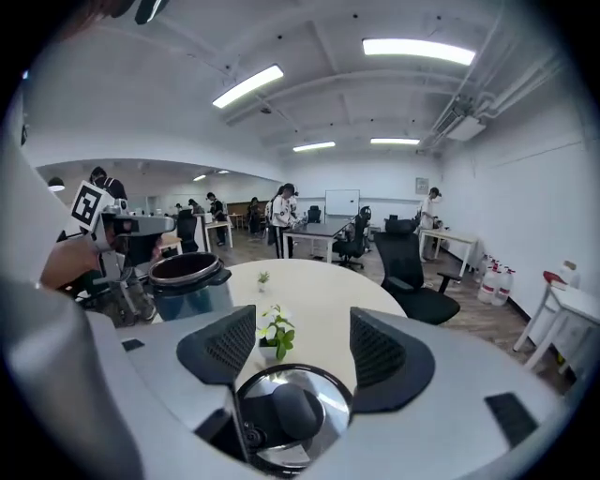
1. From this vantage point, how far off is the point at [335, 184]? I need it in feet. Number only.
15.6
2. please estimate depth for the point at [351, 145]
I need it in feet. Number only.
13.1
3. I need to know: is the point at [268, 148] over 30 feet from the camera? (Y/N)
N
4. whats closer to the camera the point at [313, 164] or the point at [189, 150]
point at [189, 150]
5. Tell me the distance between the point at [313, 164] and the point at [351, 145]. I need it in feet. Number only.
4.9
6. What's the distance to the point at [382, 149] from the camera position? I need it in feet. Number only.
12.5
